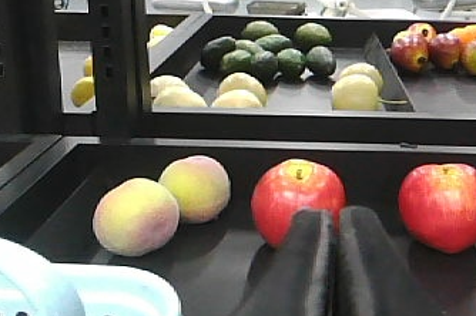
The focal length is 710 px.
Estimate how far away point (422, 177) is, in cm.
73.1
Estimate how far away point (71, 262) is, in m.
0.69
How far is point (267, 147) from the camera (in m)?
0.82
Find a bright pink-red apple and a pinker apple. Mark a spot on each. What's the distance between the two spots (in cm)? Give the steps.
Bright pink-red apple: pixel (297, 184), depth ~ 70.2 cm
Pinker apple: pixel (445, 198), depth ~ 70.2 cm
Gap in the image plane ~ 14.8 cm
Depth gap = 70.2 - 70.2 = 0.0 cm
Distance = sqrt(gap in the image plane**2 + depth gap**2) = sqrt(14.8**2 + 0.0**2) = 14.8 cm
